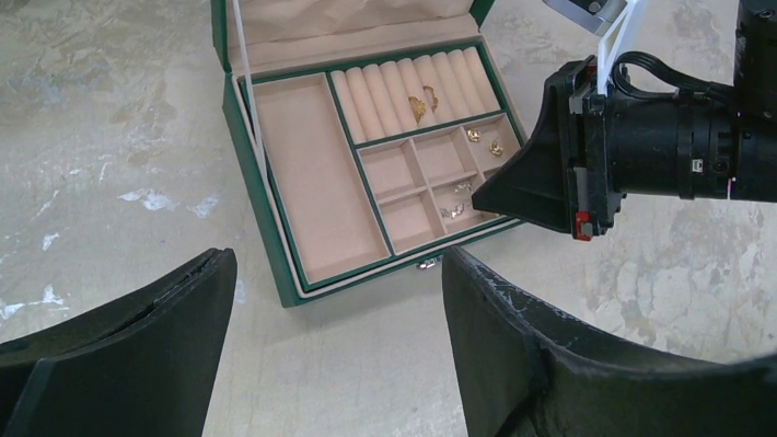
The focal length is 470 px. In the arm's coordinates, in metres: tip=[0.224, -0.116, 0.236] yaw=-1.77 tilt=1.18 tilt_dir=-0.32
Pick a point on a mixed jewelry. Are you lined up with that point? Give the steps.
Mixed jewelry: pixel (420, 104)
Where the gripper would land if lowered straight down: (264, 304)
Offset right in the image ≈ 0.105 m
Offset up in the image ≈ 0.151 m
Image right, in the arm's axes = (cos(yaw), sin(yaw)) = (cos(-1.77), sin(-1.77)) = (-0.198, -0.980)
Image up, in the arm's axes = (-sin(yaw), cos(yaw)) = (0.980, -0.198)
Move = offset right * image right + offset up * image up = 0.105 * (-0.198, -0.980) + 0.151 * (0.980, -0.198) = (0.127, -0.133) m
New position = tip + move = (0.224, -0.116) + (0.127, -0.133) = (0.351, -0.249) m
Length of the move = sqrt(0.127^2 + (-0.133)^2) = 0.184 m
Lined up (within 0.02 m)? 0.184 >= 0.02, so no
